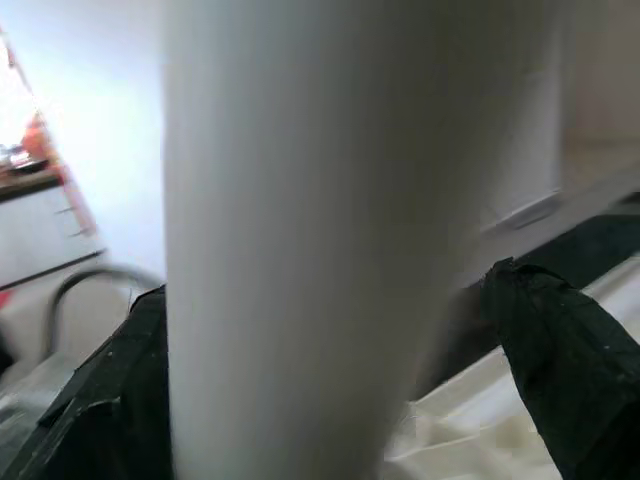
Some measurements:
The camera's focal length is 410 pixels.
How far from the camera would you say the surface at [161, 456] is? ~6.3 cm
Is the surface at [238, 118] nearer to the point the photo was taken from than the surface at [461, 392]? True or false? true
Distance of the surface at [590, 402] from the lens? ~6.4 cm
In this photo, does the surface at [109, 349] lie less than 10 cm from the point the shot was taken from? True or false? true
